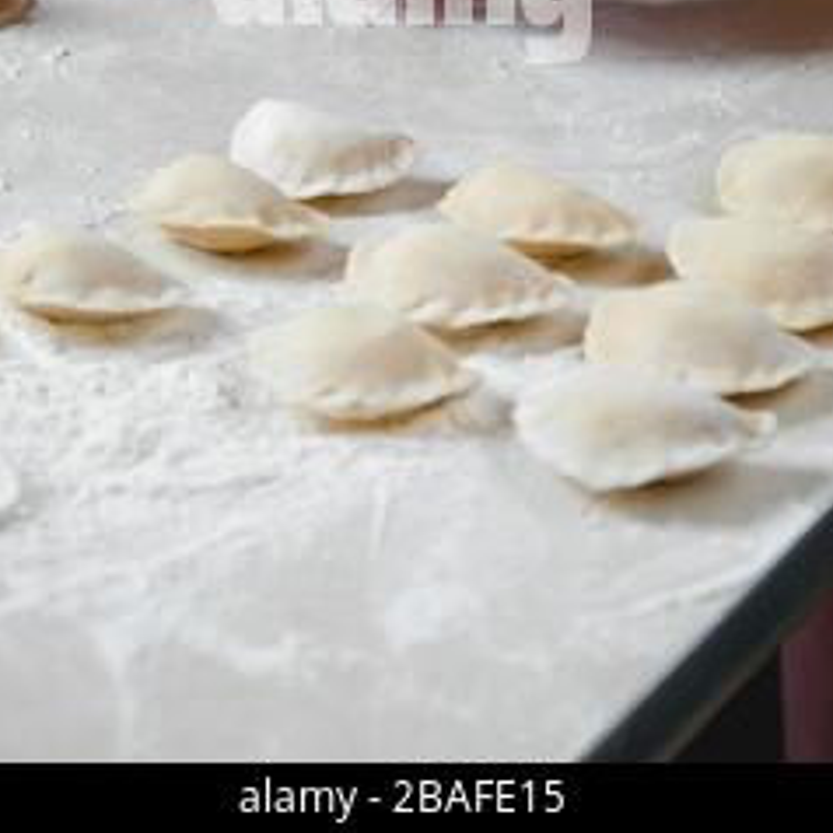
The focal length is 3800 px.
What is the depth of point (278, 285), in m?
1.405
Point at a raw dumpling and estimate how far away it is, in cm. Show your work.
Location: (631, 428)
Edges: (519, 421), (771, 432)
Apparent size = sqrt((771 - 519)^2 + (432 - 421)^2) = 252 px
True size: about 8.6 cm
Distance from the camera = focal length * true size / apparent size = 3800 * 8.6 / 252 = 129.7 cm
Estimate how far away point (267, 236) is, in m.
1.411
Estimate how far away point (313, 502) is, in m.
1.284
